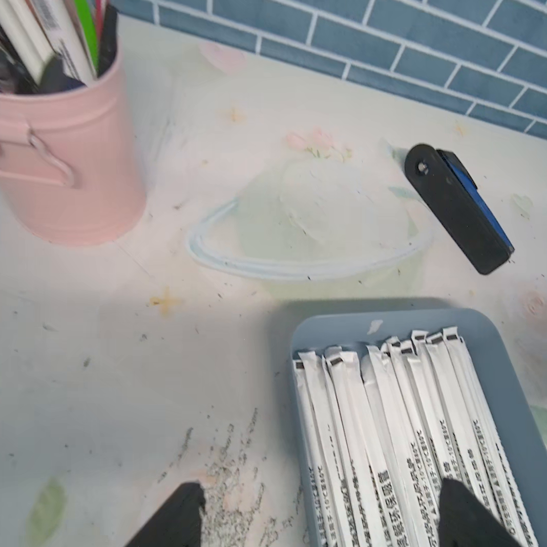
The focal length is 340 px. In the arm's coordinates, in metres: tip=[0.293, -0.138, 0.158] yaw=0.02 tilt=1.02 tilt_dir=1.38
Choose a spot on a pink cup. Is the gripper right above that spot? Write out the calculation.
Pink cup: at (54, 144)
Spot straight below the gripper: (240, 493)
Offset right in the image ≈ -0.129 m
Offset up in the image ≈ 0.156 m
Image right, in the arm's axes = (cos(yaw), sin(yaw)) = (cos(0.02), sin(0.02)) = (1.000, 0.020)
Image up, in the arm's axes = (-sin(yaw), cos(yaw)) = (-0.020, 1.000)
Move = offset right × image right + offset up × image up = -0.129 × (1.000, 0.020) + 0.156 × (-0.020, 1.000) = (-0.132, 0.153) m
Goal = tip + move = (0.293, -0.138) + (-0.132, 0.153) = (0.161, 0.015) m
Distance to move = √((-0.132)² + 0.153²) = 0.202 m
Lined up (within 0.02 m)? 0.202 ≥ 0.02, so no
